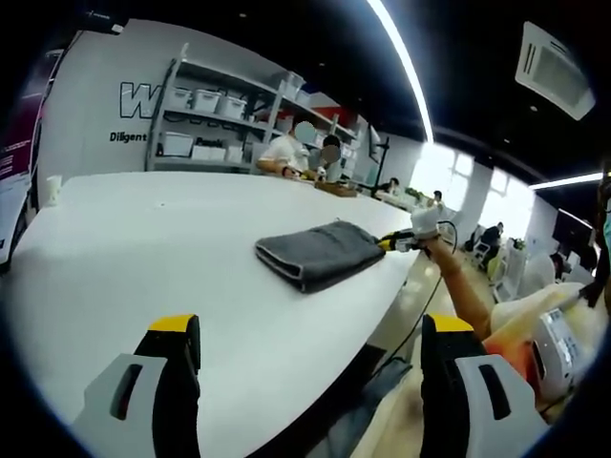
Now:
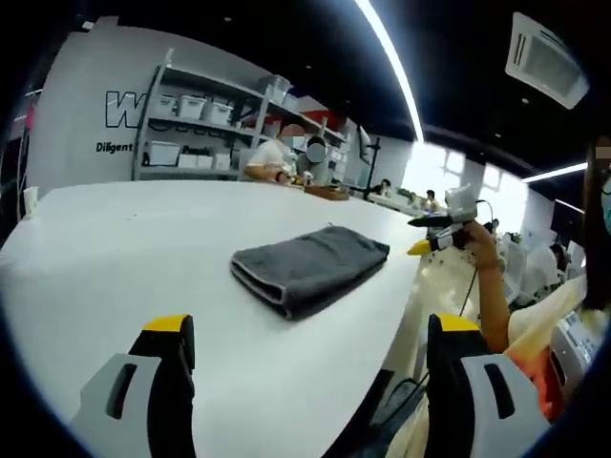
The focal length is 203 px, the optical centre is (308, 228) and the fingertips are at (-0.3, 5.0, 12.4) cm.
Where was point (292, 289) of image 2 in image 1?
[307, 268]
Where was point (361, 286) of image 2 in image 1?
[362, 272]
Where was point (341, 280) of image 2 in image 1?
[346, 265]
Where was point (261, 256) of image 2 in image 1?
[280, 243]
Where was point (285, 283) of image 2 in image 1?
[302, 263]
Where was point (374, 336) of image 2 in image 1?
[369, 311]
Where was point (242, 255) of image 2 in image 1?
[265, 241]
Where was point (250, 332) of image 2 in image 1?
[271, 302]
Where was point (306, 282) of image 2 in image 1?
[318, 264]
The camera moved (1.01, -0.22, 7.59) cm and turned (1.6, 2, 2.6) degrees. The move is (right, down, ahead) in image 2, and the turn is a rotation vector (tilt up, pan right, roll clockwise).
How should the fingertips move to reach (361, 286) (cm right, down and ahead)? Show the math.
Same point in image 1: (362, 272)
Lens distortion: too large to triangulate
Depth ≈ 35.9 cm
Right of the camera ≈ 9.8 cm
Down from the camera ≈ 10.8 cm
From the fingertips = (right, down, depth) - fingertips = (9.8, 10.8, 35.9) - (-0.3, 5.0, 12.4) = (10.1, 5.8, 23.5) cm
Would the fingertips close on that exact spot? no
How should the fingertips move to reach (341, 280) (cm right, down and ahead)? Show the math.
Same point in image 1: (346, 265)
Lens distortion: small
With the camera's turn undone = (346, 265) rotated by (-1.6, -2, -2.6) degrees = (341, 269)
Shift in y = 269 - 280 = -11 px
Pixels from centre = 269 - 228 = 41 px
Depth = (focal length * move down - pixels from centre * move ahead) / shift = (203 * (-0.22) - 41 * 7.59) / (-11) = (-44.66 - 311.19) / (-11) = -355.85 / (-11) = 32.4 cm
Right of the camera = (x - centre x) * depth / focal length = (341 - 308) * 32.4 / 203 = 5.3 cm
Down from the camera = (y - centre y) * depth / focal length = (280 - 228) * 32.4 / 203 = 8.3 cm
From the fingertips = (right, down, depth) - fingertips = (5.3, 8.3, 32.4) - (-0.3, 5.0, 12.4) = (5.6, 3.3, 20.0) cm
Would the fingertips close on that exact spot? no
